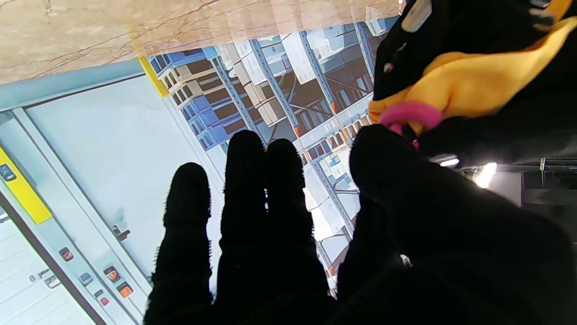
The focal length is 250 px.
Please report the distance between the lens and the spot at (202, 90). 43.9 centimeters.
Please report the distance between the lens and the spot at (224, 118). 45.8 centimeters.
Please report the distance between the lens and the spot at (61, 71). 31.8 centimeters.
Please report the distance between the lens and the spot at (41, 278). 30.2 centimeters.
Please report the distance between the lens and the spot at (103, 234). 34.2 centimeters.
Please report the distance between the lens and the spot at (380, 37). 80.0 centimeters.
